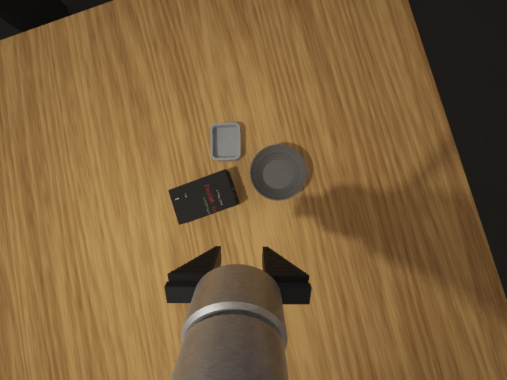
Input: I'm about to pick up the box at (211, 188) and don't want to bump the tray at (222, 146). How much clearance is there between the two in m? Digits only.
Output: 0.020
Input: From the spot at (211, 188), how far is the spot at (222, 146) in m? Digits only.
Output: 0.091
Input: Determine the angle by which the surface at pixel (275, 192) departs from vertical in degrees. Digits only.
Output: 41
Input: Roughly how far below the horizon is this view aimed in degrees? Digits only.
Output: 83
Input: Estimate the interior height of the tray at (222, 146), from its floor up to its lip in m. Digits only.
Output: 0.014
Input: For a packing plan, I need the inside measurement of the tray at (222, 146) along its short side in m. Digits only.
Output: 0.048
